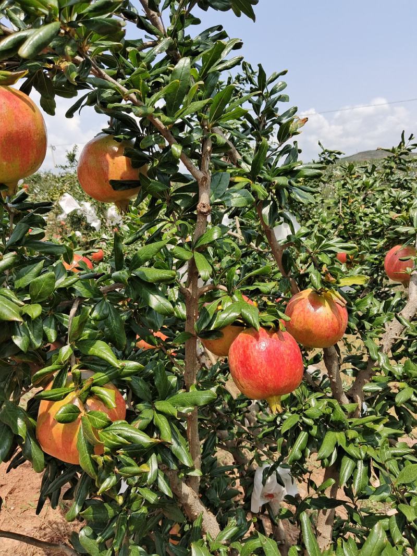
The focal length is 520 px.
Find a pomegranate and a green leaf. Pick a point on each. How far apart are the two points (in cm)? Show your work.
Pomegranate: pixel (69, 431), depth ≈ 53.5 cm
Green leaf: pixel (85, 453), depth ≈ 51.2 cm
Gap in the image plane ≈ 2.6 cm
Depth gap = 53.5 − 51.2 = 2.3 cm
Straight-line distance = √(gap in the image plane² + depth gap²) = √(2.6² + 2.3²) = 3.5 cm
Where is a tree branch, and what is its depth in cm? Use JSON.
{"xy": [192, 307], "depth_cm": 63.6}
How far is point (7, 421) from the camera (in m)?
0.541
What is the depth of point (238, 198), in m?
0.631
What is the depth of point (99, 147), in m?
0.624
